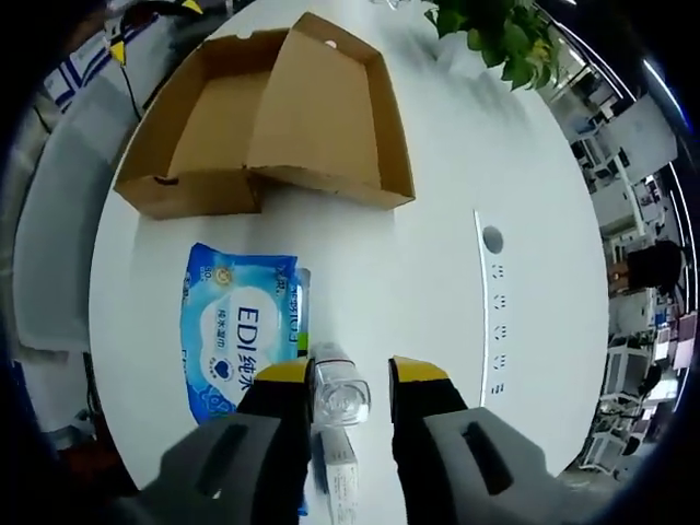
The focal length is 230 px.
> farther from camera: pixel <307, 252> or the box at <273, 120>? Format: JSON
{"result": "pixel <307, 252>"}
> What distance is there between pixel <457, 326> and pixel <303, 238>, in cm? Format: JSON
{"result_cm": 20.3}
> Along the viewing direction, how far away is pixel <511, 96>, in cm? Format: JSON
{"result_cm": 42.1}
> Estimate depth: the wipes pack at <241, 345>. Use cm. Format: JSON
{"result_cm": 16.9}
